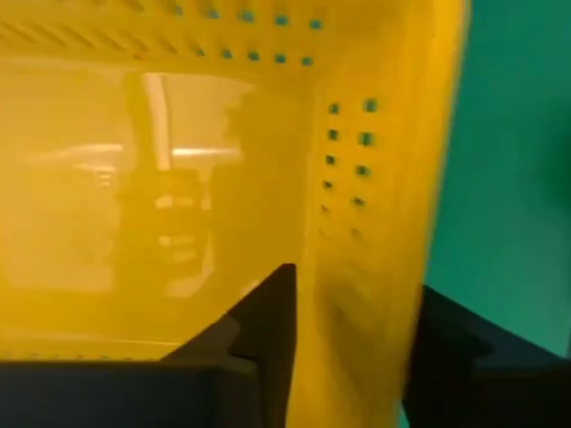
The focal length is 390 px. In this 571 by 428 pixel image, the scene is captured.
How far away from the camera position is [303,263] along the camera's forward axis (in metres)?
0.124

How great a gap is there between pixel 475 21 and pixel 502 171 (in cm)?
5.1

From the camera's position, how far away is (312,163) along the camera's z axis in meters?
0.119

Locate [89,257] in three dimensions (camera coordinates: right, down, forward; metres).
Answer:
(-0.064, 0.014, 0.128)

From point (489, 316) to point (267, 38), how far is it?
0.128 meters

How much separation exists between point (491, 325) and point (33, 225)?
0.132m

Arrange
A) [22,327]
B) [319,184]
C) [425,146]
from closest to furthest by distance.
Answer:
[425,146] → [319,184] → [22,327]

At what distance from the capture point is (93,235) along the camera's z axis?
127mm

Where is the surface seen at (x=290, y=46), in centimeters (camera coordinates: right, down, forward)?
(0.1, -4.4, 10.2)

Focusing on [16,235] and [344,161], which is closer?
[344,161]

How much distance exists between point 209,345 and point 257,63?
8.1 cm

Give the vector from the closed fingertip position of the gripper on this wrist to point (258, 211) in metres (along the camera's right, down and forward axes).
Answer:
(-0.023, -0.021, 0.015)

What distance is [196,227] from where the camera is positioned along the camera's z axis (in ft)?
0.412

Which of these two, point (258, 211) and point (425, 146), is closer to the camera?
point (425, 146)

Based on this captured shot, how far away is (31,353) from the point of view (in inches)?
5.45

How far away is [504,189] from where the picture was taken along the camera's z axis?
0.134m

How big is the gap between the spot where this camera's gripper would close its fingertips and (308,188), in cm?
3.2

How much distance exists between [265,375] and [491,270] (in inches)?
4.44

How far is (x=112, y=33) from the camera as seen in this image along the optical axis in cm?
10.0

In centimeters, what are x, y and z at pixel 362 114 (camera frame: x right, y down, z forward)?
(1.6, -2.1, 8.2)

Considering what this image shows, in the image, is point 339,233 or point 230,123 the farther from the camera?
point 230,123

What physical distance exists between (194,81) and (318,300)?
0.243ft

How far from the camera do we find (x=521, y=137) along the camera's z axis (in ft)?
0.426

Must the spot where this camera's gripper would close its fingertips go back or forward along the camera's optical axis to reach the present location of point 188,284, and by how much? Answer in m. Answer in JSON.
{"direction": "forward", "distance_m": 0.021}

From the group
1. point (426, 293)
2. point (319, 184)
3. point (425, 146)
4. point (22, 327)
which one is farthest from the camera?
point (22, 327)

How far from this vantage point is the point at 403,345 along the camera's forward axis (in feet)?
0.232

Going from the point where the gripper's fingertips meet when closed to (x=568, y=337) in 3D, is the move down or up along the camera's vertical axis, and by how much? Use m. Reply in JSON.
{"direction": "down", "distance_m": 0.029}
